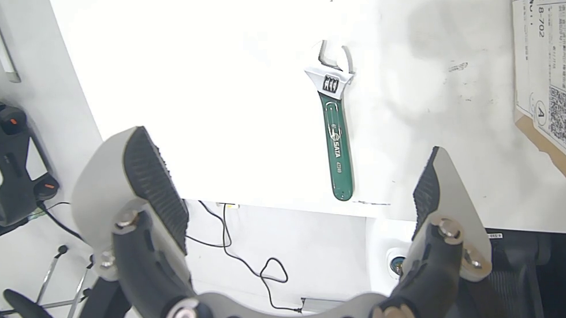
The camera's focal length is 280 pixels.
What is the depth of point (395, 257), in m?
0.592
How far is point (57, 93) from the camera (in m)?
1.314
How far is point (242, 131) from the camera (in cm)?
29.4
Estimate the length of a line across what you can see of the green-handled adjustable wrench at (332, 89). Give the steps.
Actual size ≈ 13.0 cm
Edge pixels: (322, 40), (352, 177)
Apparent size = √((352 − 322)² + (177 − 40)²) = 140 px
